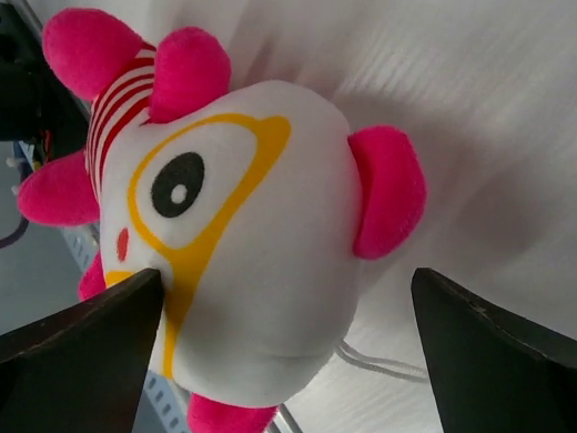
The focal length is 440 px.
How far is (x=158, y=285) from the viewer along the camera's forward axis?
0.138 m

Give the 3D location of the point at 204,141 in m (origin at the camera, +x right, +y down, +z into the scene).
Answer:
(-0.026, -0.024, 0.138)

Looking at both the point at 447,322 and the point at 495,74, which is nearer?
the point at 447,322

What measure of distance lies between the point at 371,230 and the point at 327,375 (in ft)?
0.364

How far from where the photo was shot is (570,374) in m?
0.064

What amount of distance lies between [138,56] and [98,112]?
3.2cm

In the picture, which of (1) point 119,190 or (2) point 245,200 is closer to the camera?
(2) point 245,200

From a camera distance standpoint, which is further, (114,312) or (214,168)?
(214,168)

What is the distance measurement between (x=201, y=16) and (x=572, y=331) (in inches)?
8.52

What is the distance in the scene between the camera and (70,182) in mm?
218

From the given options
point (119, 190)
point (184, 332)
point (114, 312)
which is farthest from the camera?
point (119, 190)

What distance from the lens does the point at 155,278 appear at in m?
0.136

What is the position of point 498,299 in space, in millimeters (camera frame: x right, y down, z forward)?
(73, 29, 149)

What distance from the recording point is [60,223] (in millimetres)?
226

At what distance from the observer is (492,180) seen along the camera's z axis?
14.4 centimetres

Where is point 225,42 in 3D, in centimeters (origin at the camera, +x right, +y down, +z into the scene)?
(-3.1, -8.7, 21.8)

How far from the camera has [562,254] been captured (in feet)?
0.437

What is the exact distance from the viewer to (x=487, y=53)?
0.138 metres

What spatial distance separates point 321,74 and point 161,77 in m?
0.065

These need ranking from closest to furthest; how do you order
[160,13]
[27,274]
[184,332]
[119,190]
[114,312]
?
[114,312]
[184,332]
[119,190]
[160,13]
[27,274]

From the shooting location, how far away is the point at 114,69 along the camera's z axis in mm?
199

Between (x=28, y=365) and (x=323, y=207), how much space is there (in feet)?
0.262

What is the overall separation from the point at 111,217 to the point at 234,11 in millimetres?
119
